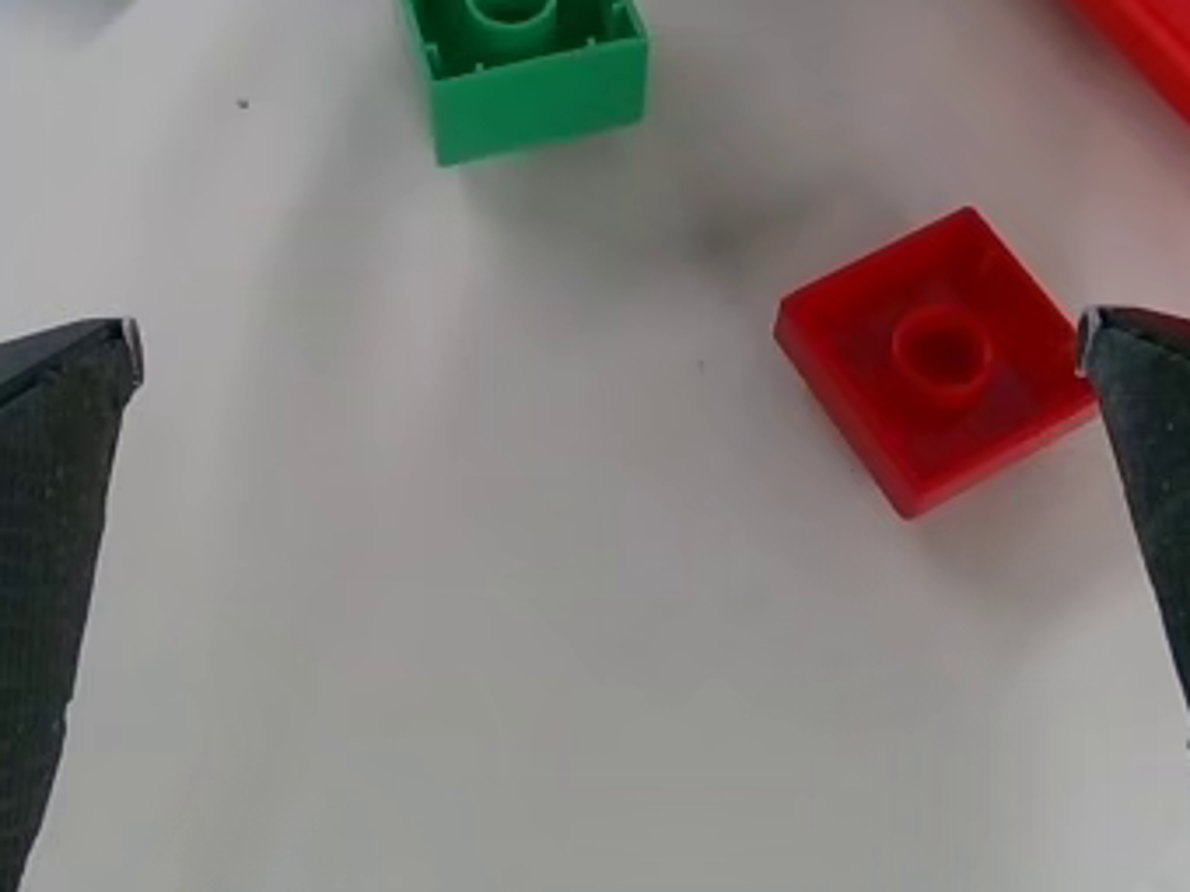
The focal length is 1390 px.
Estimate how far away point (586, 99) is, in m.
0.20
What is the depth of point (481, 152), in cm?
20.7
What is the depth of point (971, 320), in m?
0.18
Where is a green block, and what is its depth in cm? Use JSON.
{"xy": [526, 36], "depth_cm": 19.7}
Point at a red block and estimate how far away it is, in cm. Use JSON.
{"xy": [932, 344], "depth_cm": 17.8}
